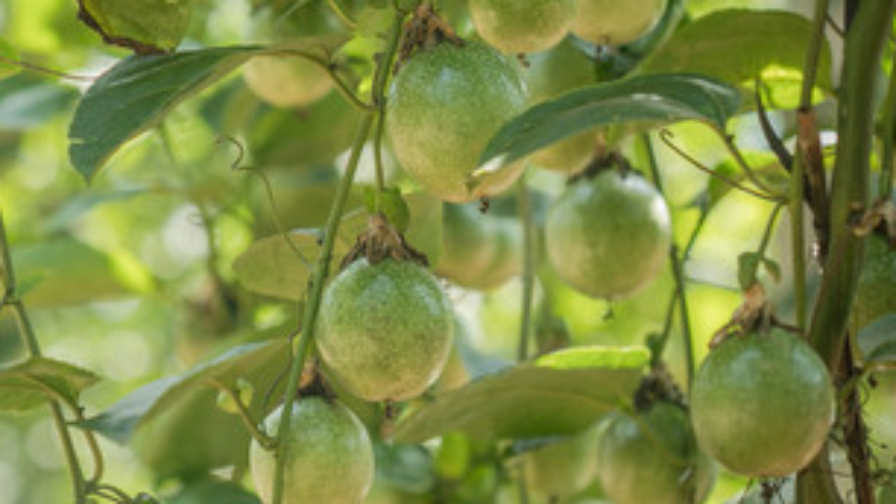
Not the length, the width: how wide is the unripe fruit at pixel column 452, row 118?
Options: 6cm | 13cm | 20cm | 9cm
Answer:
6cm
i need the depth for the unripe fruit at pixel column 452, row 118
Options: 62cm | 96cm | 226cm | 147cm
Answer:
96cm
